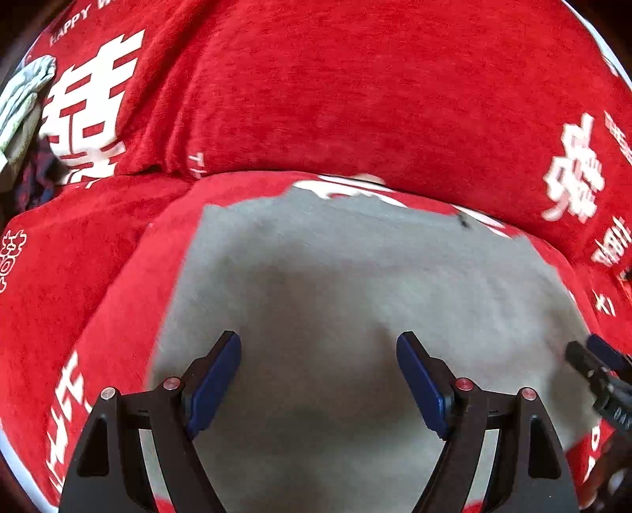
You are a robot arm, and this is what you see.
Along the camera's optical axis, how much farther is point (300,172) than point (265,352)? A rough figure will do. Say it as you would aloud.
eighteen centimetres
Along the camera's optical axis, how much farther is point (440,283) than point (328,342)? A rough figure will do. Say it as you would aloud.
four centimetres
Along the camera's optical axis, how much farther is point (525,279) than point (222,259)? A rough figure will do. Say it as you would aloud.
three centimetres
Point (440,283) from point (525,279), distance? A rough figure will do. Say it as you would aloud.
fourteen centimetres
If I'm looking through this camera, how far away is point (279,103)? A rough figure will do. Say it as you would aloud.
twenty-two centimetres
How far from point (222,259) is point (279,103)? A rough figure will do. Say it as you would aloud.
eighteen centimetres
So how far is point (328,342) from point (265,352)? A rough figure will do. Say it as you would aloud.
four centimetres
